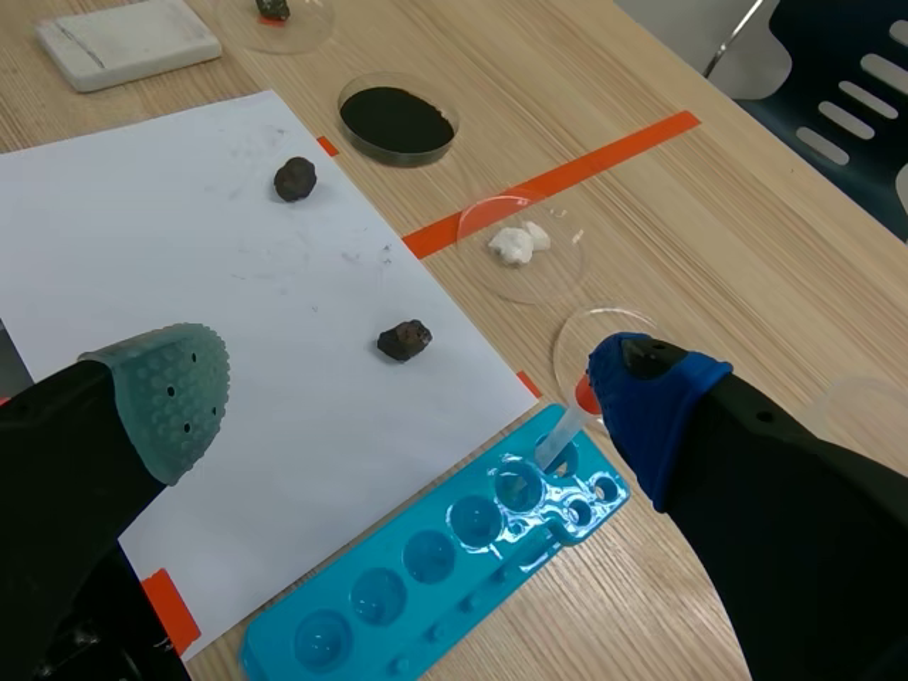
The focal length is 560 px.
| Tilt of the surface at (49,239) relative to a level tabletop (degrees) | 0 |
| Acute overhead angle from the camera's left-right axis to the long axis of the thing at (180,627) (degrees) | 53 |
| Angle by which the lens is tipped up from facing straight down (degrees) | 32 |
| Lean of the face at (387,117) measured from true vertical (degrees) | 89 |
